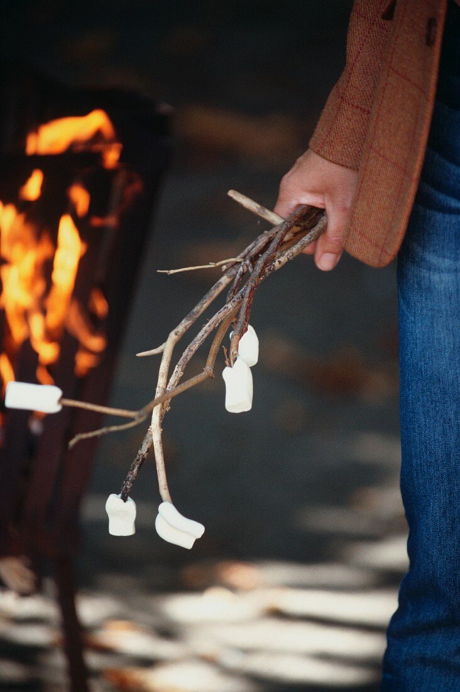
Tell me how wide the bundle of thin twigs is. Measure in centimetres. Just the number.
8.8
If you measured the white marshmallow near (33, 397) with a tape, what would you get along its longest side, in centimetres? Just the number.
4.3
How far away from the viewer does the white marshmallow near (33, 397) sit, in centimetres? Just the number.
90.5
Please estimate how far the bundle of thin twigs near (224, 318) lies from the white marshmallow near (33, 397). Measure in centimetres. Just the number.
18.5
